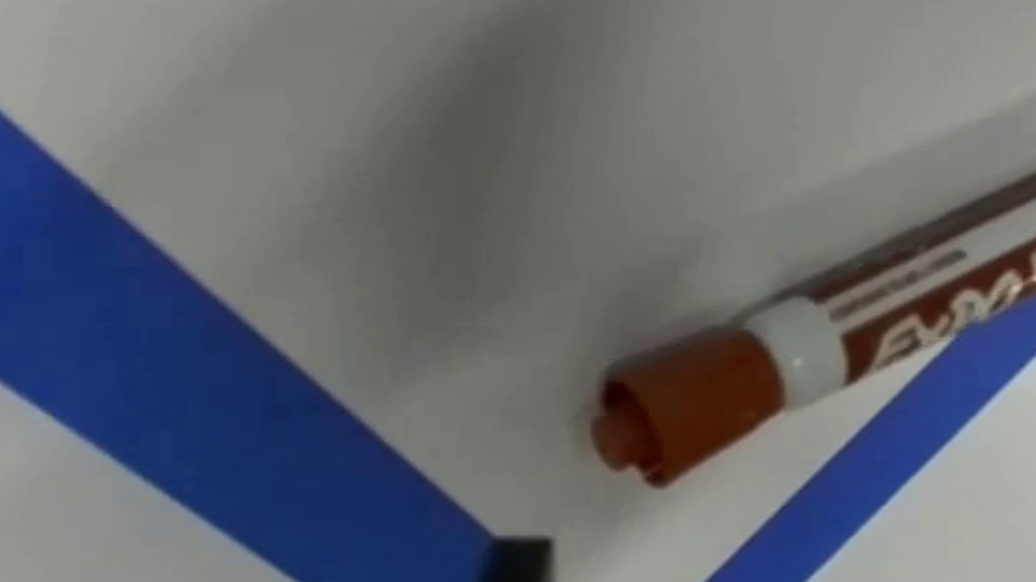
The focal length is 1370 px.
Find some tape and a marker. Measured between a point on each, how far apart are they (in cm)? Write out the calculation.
Tape: pixel (14, 260), depth: about 15.1 cm
Marker: pixel (900, 306), depth: about 21.8 cm
Offset across the image: about 11.0 cm
Depth offset = 21.8 - 15.1 = 6.7 cm
Distance = sqrt(offset across the image^2 + depth offset^2) = sqrt(11.0^2 + 6.7^2) = 12.9 cm
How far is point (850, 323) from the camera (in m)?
0.21
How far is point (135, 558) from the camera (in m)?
0.18
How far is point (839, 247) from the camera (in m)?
0.22
